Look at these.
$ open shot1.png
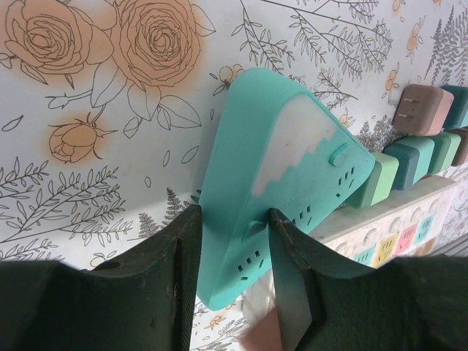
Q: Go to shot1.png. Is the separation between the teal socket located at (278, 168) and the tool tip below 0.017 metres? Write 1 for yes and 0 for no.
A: 0
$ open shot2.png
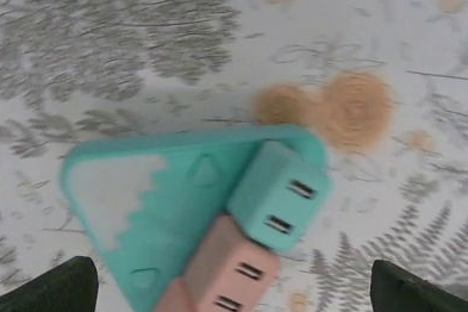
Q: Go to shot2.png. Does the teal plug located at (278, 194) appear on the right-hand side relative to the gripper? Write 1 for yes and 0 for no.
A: 1
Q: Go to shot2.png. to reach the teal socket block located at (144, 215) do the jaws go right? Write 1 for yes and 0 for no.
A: 0
